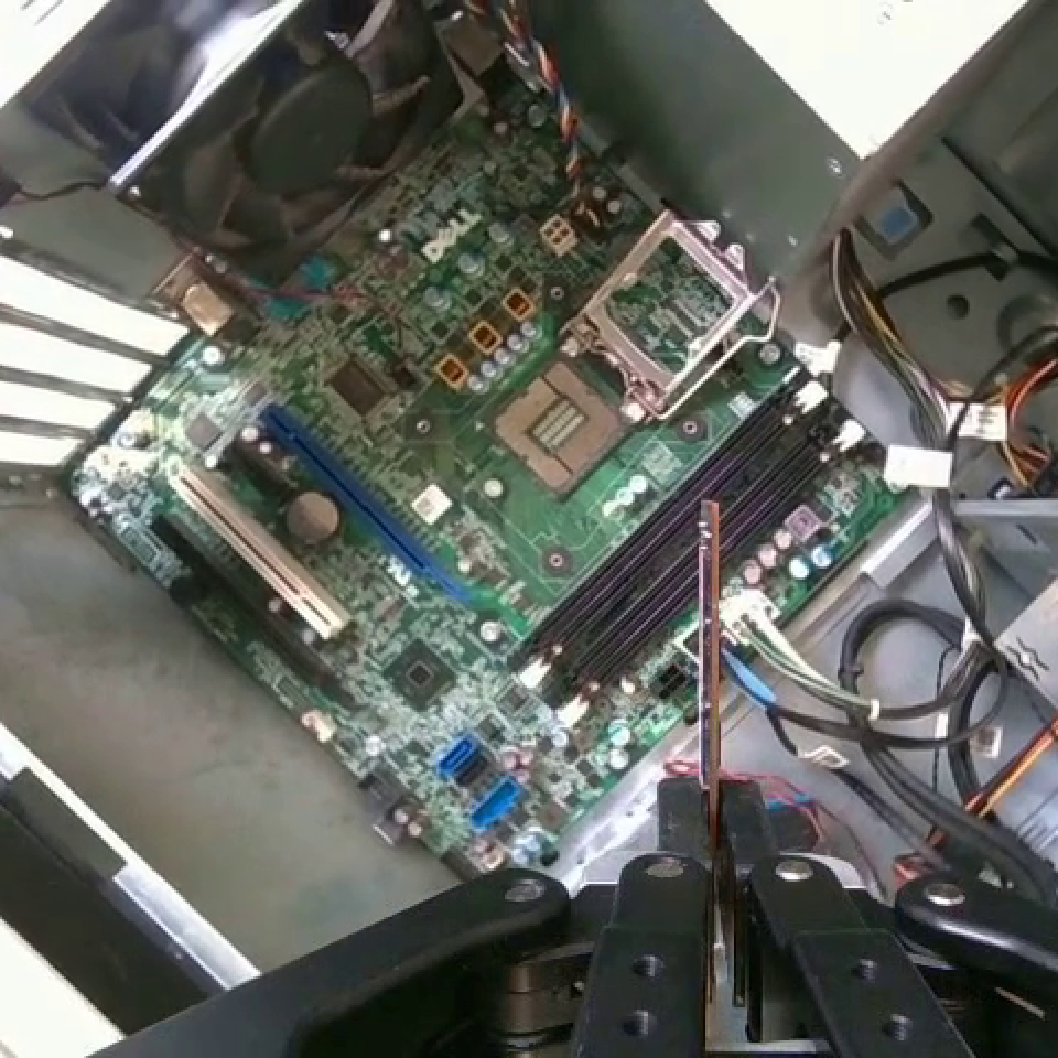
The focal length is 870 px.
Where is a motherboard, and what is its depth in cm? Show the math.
Position in the image: (419, 505)
Edges: (266, 687), (730, 257)
Size in pixels = sqrt((730 - 266)^2 + (687 - 257)^2) = 633 px
Real size ≈ 24.8 cm
Depth = focal length * real size / size in pixels = 870 * 24.8 / 633 = 34.1 cm
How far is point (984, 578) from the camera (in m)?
0.359
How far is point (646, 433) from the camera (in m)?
0.348
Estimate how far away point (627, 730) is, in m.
0.343
